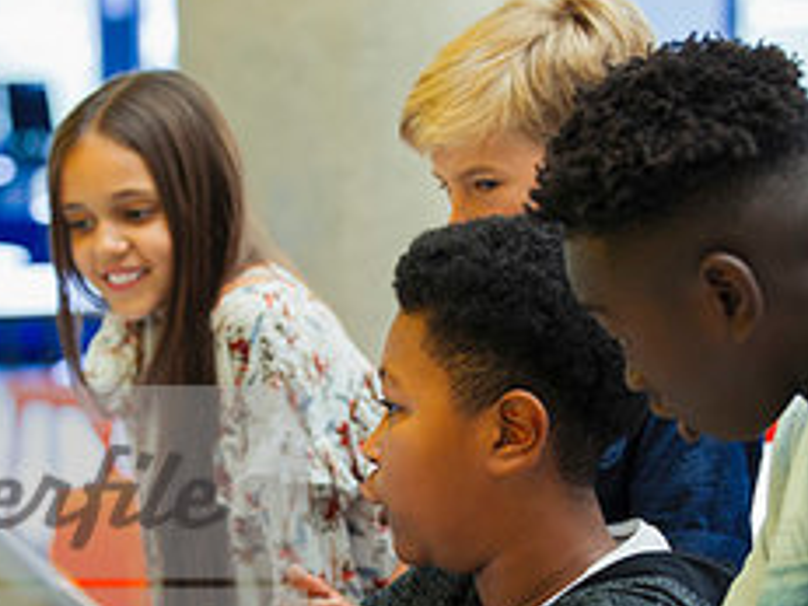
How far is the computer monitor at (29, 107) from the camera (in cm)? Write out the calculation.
Edge pixels: (26, 83), (26, 132)
Real span ≈ 30.5 cm
Apparent span = 132 - 83 = 49 px
Focal length ≈ 1940 px
Depth = focal length · real span / apparent span = 1940 · 30.5 / 49 = 1207.6 cm
